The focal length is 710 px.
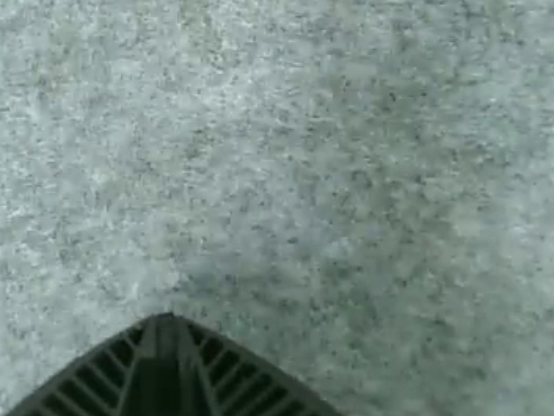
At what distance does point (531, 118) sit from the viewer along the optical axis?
0.167m

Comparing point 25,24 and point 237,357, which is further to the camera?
point 25,24

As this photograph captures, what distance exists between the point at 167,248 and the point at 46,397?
0.061 meters

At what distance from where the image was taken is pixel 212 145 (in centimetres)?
16.3

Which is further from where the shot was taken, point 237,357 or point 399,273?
point 399,273

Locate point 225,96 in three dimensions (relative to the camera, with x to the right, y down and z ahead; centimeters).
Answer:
(-1.2, -2.6, 16.7)

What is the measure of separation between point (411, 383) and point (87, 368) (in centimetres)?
7.1

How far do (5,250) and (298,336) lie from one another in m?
0.068

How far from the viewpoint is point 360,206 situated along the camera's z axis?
160 mm

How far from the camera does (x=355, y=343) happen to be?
15.1 centimetres

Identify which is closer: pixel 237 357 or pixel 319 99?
pixel 237 357

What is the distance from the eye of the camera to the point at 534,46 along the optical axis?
173 mm

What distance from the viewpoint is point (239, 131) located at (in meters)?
0.164

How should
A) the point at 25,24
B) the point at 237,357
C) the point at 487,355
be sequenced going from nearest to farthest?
the point at 237,357 < the point at 487,355 < the point at 25,24

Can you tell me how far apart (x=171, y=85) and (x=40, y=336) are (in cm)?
6.5

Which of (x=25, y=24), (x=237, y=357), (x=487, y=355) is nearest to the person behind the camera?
(x=237, y=357)

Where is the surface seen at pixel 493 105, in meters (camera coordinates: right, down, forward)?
(0.049, -0.023, 0.168)

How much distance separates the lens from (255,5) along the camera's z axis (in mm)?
174

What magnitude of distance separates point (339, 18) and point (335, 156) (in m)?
0.036

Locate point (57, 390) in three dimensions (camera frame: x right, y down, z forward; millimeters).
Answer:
(-32, 27, 101)

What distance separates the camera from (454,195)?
0.161 meters

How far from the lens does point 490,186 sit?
0.162 m

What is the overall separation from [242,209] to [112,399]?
6.3 cm
